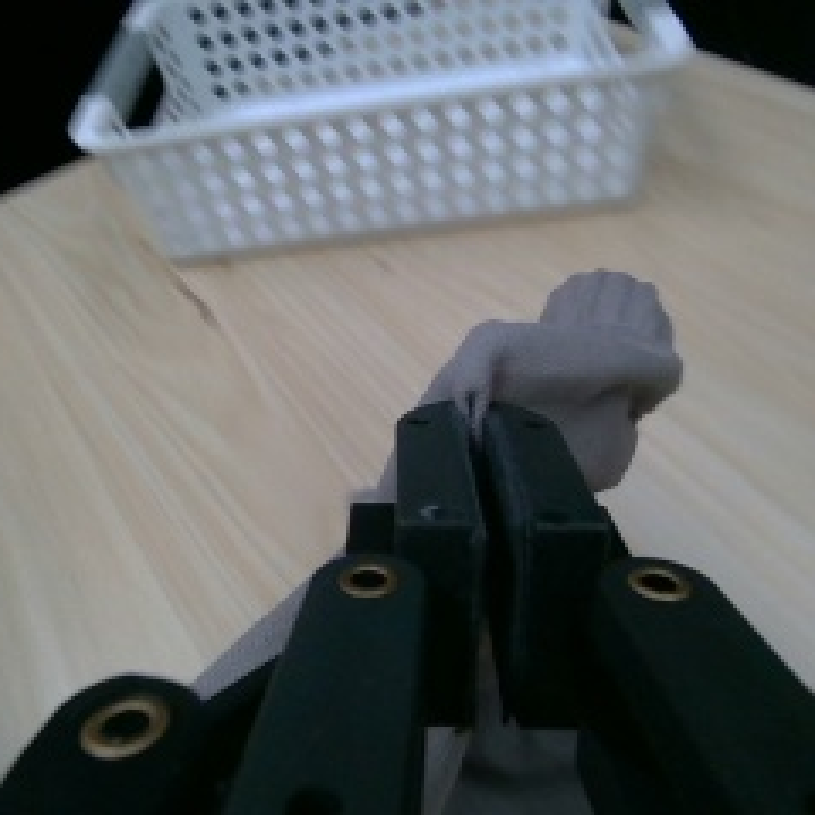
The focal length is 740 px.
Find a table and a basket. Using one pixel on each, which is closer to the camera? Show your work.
Table: at (18, 511), depth: about 28.5 cm
Basket: at (392, 137), depth: about 31.8 cm
Depths: 28.5 < 31.8
Closer to the camera: table
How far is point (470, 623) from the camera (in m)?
0.077
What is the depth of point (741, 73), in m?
0.425
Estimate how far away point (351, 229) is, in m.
0.358
